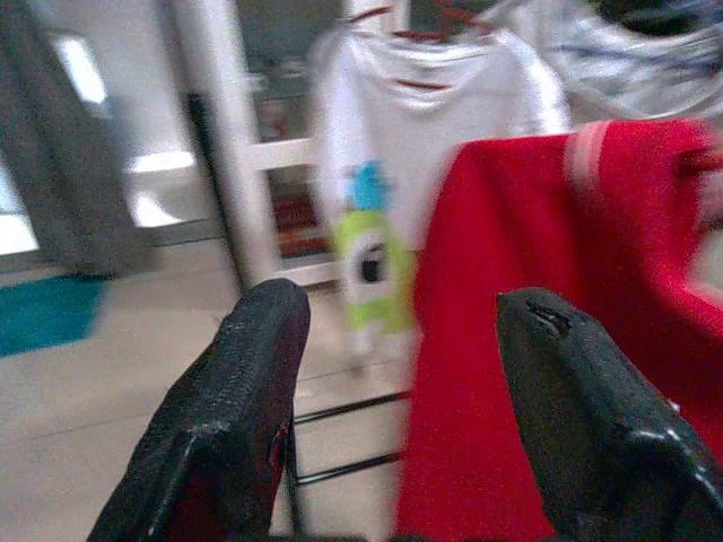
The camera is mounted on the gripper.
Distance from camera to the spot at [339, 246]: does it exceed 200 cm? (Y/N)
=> N
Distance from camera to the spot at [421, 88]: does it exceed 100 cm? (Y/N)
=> N
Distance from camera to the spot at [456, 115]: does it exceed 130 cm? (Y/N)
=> N
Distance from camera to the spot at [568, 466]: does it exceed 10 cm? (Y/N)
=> N
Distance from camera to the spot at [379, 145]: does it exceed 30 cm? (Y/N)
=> Y
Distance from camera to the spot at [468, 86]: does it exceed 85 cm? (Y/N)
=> N
